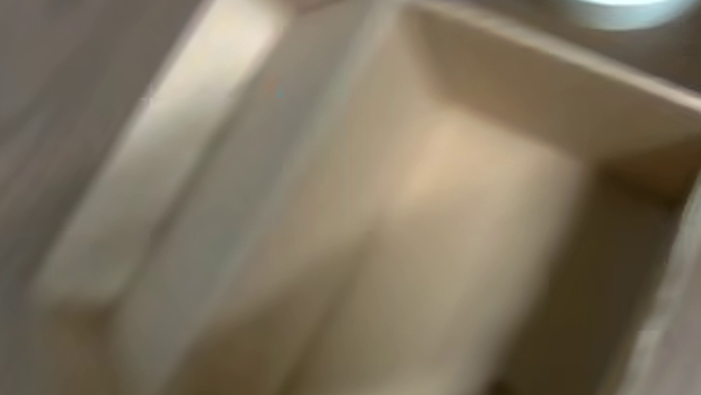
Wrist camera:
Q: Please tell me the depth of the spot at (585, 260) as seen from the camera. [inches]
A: The spot at (585, 260) sits about 12.2 in away.
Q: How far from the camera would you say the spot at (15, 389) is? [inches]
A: The spot at (15, 389) sits about 15.0 in away.
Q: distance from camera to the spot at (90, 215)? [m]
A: About 0.397 m from the camera.
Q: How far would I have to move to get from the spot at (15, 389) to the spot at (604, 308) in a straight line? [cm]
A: roughly 31.2 cm
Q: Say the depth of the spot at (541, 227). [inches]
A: 12.6 in.
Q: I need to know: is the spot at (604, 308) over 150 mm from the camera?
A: Yes.
